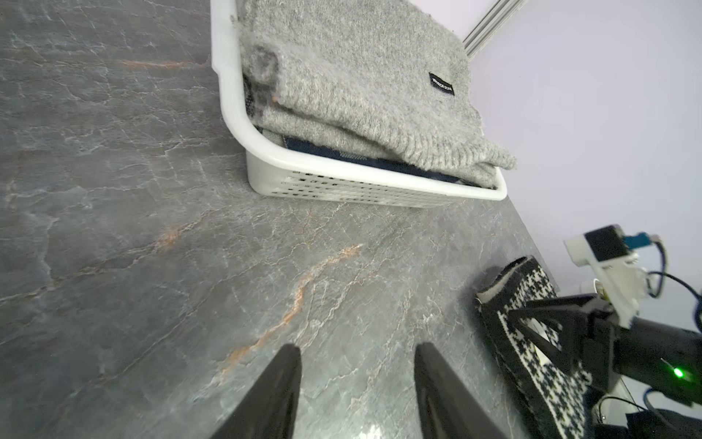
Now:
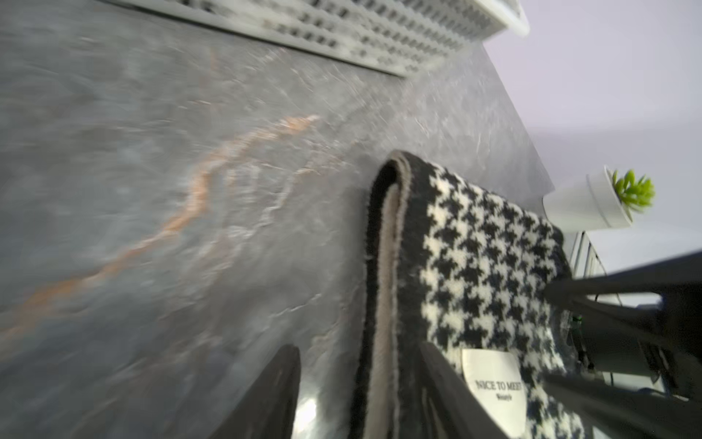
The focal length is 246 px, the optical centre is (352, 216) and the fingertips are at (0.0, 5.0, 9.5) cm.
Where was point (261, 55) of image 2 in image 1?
[333, 208]
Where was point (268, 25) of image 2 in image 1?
[341, 198]
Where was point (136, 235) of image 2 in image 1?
[271, 323]
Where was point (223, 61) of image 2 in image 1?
[314, 216]
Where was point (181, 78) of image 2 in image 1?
[295, 230]
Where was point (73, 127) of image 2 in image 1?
[251, 265]
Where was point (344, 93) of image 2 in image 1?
[380, 225]
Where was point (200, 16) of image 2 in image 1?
[308, 196]
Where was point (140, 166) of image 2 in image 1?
[274, 284]
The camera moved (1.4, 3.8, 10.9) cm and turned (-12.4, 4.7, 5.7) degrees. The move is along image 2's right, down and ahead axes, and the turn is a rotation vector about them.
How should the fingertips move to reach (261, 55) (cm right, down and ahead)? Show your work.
Same point in image 1: (333, 208)
Lens distortion: small, but non-square pixels can throw off triangulation
Estimated depth ≈ 17.3 cm
Right of the camera ≈ -6.4 cm
Down from the camera ≈ -10.6 cm
Offset = (right, down, depth) - fingertips = (-6.4, -10.6, 17.3) - (0.0, 5.0, 9.5) = (-6.4, -15.6, 7.8) cm
If I closed now, would that point be between the fingertips? no
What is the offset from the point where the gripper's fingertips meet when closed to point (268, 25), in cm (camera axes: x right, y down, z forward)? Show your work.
Same point in image 1: (341, 198)
Lens distortion: small, but non-square pixels can throw off triangulation
Estimated depth ≈ 15.7 cm
Right of the camera ≈ -5.3 cm
Down from the camera ≈ -11.4 cm
Offset = (right, down, depth) - fingertips = (-5.3, -11.4, 15.7) - (0.0, 5.0, 9.5) = (-5.3, -16.4, 6.2) cm
If I closed now, would that point be between the fingertips? no
